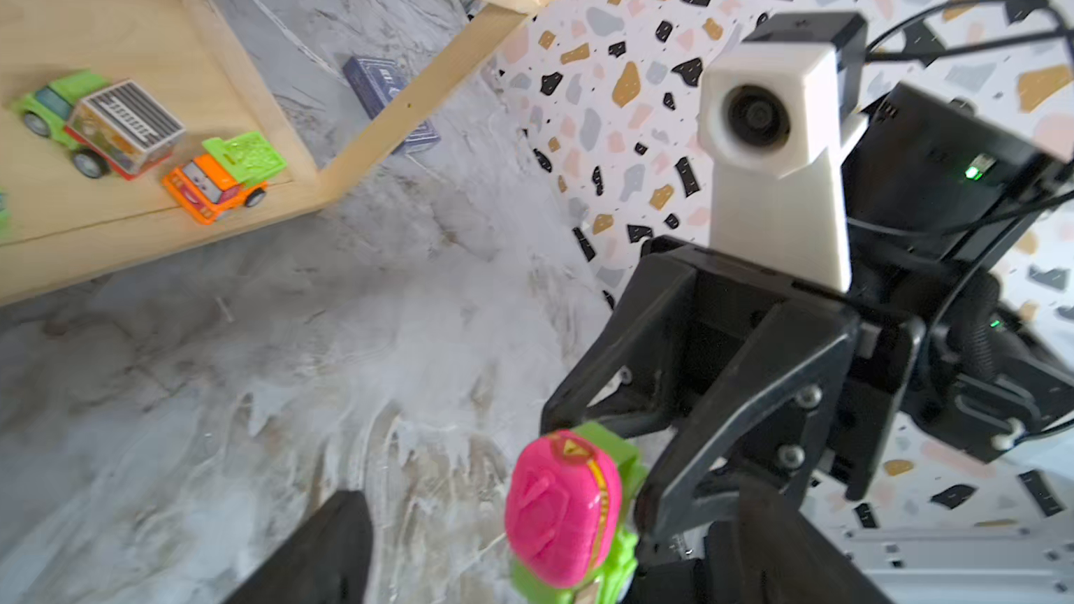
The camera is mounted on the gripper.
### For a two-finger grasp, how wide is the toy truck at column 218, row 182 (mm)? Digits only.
36

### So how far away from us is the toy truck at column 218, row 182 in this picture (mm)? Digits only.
240

